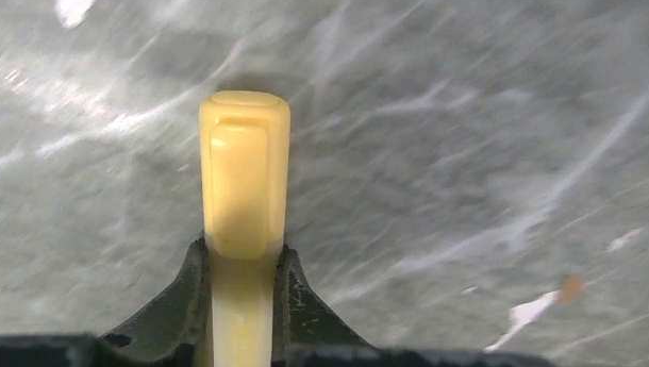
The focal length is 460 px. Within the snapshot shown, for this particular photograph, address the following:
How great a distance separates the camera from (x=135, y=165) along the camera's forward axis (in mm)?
131

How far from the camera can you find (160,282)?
153mm

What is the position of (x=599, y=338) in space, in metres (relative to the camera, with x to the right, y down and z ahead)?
(0.104, 0.060, 0.185)

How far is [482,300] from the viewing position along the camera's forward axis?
0.557 ft

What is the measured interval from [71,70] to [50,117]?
0.016 m

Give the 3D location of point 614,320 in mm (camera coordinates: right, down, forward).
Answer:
(107, 51, 180)

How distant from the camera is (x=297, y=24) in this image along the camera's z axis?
0.386ft

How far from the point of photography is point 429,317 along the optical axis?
0.563 feet

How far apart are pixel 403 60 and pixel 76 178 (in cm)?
10.0

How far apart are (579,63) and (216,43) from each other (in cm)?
9.6

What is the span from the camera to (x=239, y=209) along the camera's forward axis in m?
0.119

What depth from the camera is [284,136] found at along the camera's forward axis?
0.116 m

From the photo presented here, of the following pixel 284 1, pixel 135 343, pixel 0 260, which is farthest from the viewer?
pixel 0 260

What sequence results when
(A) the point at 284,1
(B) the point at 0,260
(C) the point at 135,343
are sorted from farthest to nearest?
1. (B) the point at 0,260
2. (A) the point at 284,1
3. (C) the point at 135,343

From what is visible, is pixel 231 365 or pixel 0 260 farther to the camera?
pixel 0 260

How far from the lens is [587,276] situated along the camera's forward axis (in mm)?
168

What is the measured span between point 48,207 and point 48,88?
0.039m

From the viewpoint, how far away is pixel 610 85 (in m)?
0.134

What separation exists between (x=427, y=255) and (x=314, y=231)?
3.9cm

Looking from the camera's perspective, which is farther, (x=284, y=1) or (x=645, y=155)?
(x=645, y=155)

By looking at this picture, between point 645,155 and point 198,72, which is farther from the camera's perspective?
point 645,155

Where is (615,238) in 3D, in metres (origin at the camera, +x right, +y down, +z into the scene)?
(0.095, 0.018, 0.161)

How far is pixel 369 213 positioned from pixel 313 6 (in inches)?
2.52
